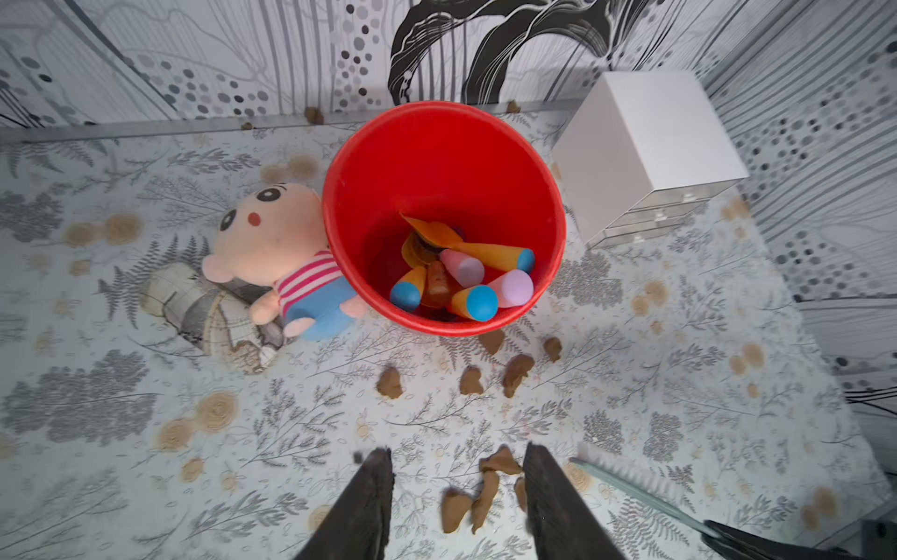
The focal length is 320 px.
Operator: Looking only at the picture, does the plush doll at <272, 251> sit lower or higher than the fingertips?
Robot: higher
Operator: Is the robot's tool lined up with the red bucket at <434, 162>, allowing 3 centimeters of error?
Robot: no
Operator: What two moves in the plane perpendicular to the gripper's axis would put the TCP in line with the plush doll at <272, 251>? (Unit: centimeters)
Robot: 18.0 centimeters left, then 2.9 centimeters down
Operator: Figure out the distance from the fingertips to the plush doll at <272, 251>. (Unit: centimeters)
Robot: 29.4 centimeters
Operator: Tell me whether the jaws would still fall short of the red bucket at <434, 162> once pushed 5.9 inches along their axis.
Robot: yes
